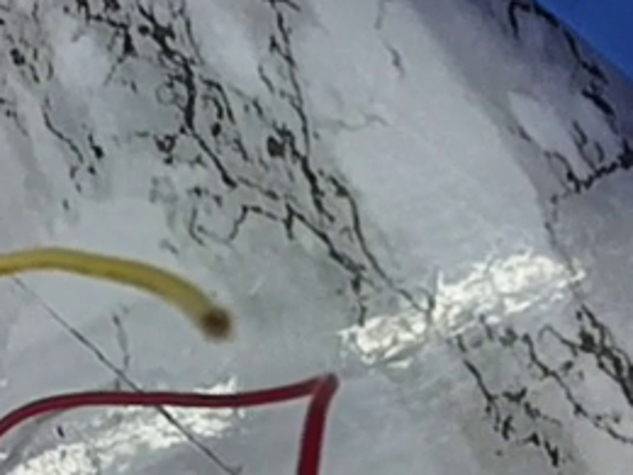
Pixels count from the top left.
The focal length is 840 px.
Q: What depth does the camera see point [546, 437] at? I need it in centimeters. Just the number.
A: 11.9
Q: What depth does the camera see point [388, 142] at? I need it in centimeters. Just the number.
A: 12.7
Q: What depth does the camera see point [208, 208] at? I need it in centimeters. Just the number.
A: 12.4
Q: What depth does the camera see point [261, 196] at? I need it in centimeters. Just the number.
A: 12.5
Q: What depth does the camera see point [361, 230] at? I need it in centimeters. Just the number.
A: 12.4
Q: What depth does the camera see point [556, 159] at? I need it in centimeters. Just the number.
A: 12.7
